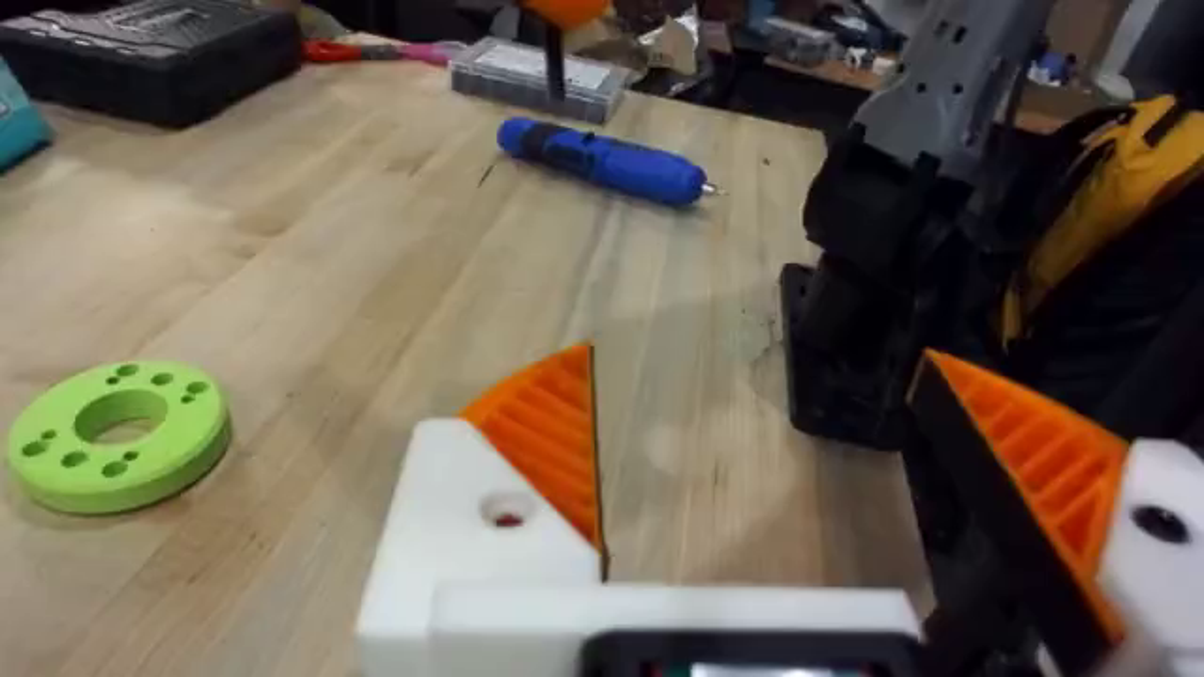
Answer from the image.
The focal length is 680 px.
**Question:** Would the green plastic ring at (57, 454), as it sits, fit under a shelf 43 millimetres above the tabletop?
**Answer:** Yep

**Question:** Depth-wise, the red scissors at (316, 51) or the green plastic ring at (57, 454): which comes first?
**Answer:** The green plastic ring

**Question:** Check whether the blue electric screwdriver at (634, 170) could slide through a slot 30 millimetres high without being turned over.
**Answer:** Nope

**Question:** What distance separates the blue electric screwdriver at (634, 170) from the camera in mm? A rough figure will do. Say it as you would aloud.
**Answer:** Six hundred thirty millimetres

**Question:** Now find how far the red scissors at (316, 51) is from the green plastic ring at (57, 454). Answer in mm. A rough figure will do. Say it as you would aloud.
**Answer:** Six hundred thirty-six millimetres

